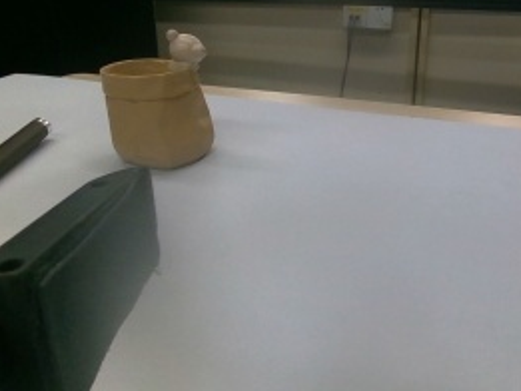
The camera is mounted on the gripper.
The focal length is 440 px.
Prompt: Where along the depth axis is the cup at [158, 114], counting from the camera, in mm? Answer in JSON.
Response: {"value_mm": 334}

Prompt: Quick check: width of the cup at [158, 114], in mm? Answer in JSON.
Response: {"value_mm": 79}

